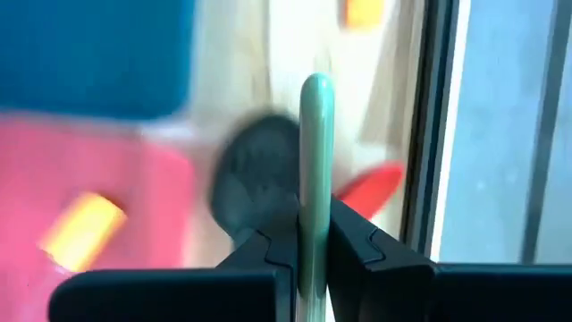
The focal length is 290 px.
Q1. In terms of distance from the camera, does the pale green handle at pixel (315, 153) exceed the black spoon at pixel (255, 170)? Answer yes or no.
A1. no

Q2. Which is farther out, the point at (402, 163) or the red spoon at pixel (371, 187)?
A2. the point at (402, 163)

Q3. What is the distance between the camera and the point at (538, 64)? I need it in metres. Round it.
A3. roughly 1.23 m

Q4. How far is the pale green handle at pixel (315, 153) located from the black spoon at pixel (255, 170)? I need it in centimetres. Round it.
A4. roughly 15 cm

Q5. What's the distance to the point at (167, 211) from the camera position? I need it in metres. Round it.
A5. roughly 0.24 m

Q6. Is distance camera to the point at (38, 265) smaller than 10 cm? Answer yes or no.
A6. no

